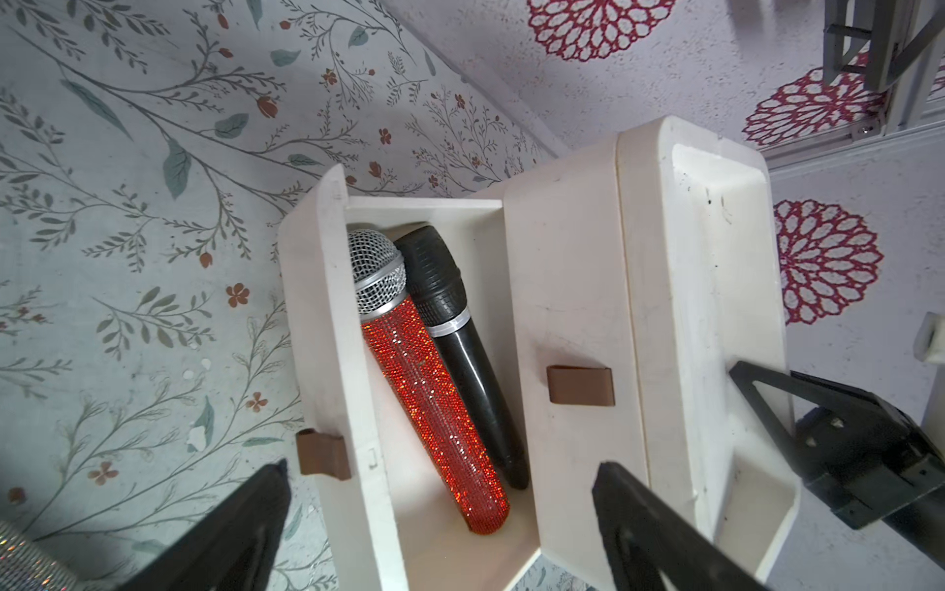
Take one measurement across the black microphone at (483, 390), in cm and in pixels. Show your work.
Real size ≈ 21.0 cm
Edges: (412, 232), (527, 487)
Size in the image = √((527 − 412)² + (487 − 232)²) = 280 px
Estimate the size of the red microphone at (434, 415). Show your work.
Real size ≈ 21.6 cm
Edges: (354, 230), (486, 534)
Size in the image = √((486 − 354)² + (534 − 230)²) = 331 px
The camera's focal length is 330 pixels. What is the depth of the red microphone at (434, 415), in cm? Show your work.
Distance = focal length × real size ÷ size in the image = 330 × 21.6 ÷ 331 = 21.5 cm
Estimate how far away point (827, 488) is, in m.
0.233
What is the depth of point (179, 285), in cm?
23.0
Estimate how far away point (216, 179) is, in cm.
24.9
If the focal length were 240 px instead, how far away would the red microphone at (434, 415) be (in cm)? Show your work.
Distance = focal length × real size ÷ size in the image = 240 × 21.6 ÷ 331 = 15.7 cm
